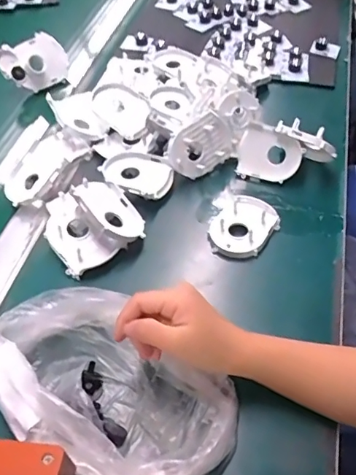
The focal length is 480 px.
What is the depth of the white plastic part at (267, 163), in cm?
61.3
